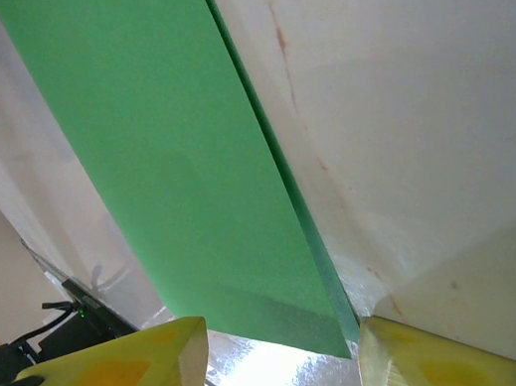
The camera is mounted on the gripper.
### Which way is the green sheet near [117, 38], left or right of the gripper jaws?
left

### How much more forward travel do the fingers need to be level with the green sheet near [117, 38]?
1.2 in

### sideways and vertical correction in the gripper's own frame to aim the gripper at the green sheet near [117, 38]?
left by 1.6 in, up by 2.5 in

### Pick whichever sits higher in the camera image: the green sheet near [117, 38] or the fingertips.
the green sheet near [117, 38]

